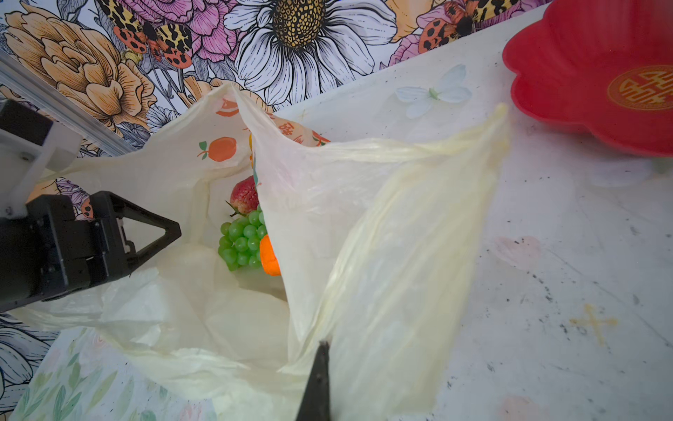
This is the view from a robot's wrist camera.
In three-dimensional space, how far apart are the spot at pixel <68, 161> and the spot at pixel <469, 97>, in m? 0.454
Camera-to-spot at pixel <469, 97> range, in m? 0.327
In this picture, how far from the camera is the spot at pixel <254, 249>, in m? 0.305
